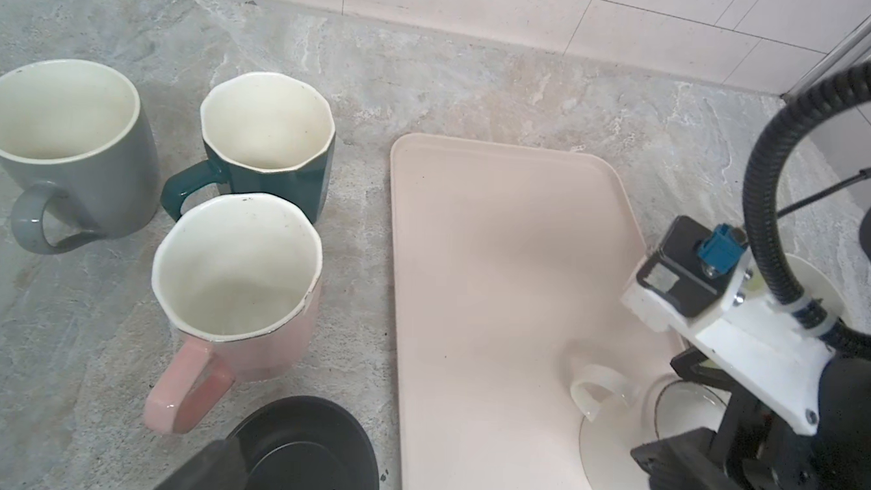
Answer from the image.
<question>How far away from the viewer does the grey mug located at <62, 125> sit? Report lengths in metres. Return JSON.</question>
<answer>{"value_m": 0.297}</answer>
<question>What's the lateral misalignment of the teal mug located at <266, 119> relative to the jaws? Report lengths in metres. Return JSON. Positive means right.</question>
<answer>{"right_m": -0.128}</answer>
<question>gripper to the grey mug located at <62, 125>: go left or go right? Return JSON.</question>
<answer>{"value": "left"}</answer>
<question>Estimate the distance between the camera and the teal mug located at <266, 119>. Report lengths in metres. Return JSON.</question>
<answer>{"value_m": 0.319}</answer>
